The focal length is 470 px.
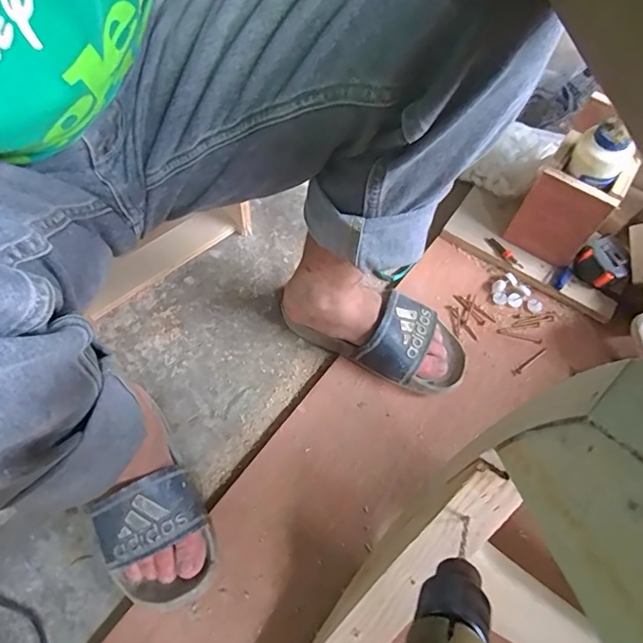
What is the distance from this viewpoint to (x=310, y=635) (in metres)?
0.466

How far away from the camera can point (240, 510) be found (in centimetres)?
52.4

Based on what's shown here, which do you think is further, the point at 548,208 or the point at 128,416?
the point at 548,208

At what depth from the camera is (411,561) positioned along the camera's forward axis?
14.59 inches

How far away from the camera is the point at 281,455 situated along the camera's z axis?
0.557 meters

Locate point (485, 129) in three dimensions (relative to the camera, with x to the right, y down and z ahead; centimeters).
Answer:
(9.9, -11.6, 28.6)

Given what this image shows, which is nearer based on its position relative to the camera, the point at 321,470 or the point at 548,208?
the point at 321,470

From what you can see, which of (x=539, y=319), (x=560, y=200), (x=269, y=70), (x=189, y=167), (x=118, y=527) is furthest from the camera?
(x=539, y=319)

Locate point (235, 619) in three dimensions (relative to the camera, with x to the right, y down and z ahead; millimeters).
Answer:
(-85, 296, 470)

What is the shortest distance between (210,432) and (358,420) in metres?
0.180

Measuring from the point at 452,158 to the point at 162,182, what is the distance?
9.56 inches

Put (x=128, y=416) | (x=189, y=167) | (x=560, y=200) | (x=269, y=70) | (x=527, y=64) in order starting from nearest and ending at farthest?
1. (x=527, y=64)
2. (x=269, y=70)
3. (x=128, y=416)
4. (x=189, y=167)
5. (x=560, y=200)

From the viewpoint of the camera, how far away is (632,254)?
63.9cm

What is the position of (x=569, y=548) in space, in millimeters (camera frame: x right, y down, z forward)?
(92, 84, 174)

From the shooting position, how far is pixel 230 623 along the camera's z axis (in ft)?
1.538

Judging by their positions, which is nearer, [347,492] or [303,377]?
[347,492]

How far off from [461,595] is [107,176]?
0.404 metres

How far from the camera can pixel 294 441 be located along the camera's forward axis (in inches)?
22.22

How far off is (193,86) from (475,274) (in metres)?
0.488

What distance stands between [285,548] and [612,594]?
41.7cm

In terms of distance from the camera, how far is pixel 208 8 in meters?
0.323

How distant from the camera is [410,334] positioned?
0.573 meters

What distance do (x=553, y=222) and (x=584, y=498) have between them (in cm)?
51.5
